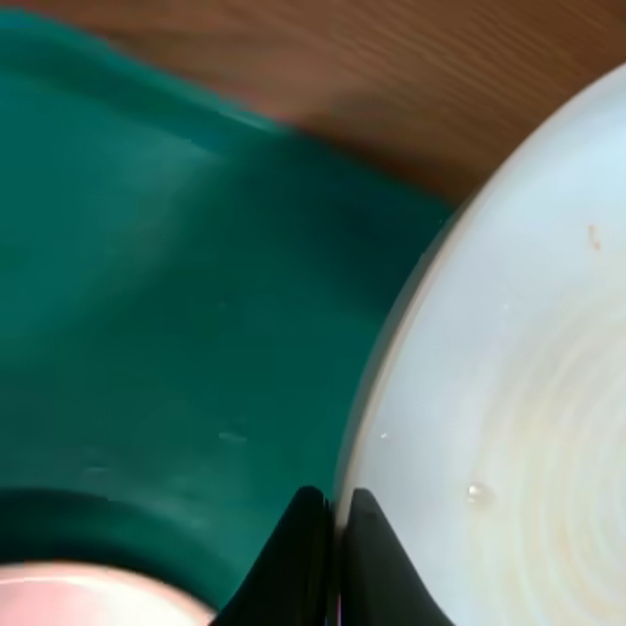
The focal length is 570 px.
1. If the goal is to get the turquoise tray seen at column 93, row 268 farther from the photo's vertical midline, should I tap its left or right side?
right
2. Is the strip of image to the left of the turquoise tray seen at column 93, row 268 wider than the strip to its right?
no
